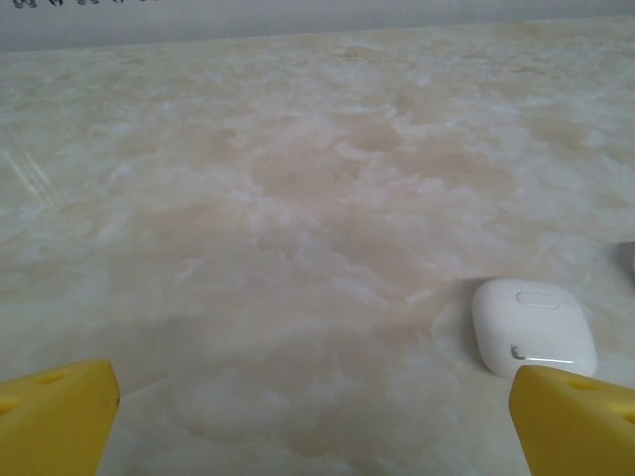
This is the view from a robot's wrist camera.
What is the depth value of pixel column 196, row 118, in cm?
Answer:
30.5 cm
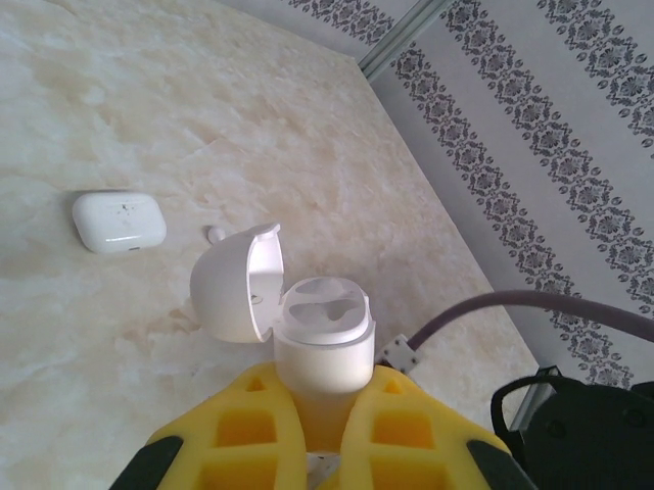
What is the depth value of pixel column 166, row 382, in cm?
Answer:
26.3 cm
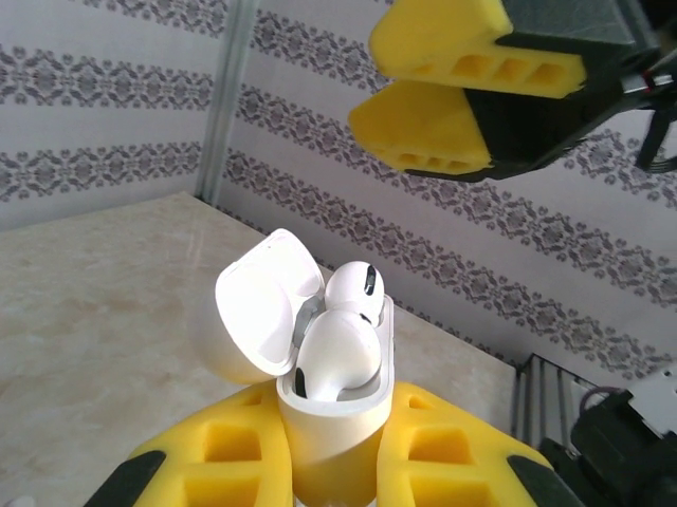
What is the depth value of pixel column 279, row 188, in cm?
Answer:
85.1 cm
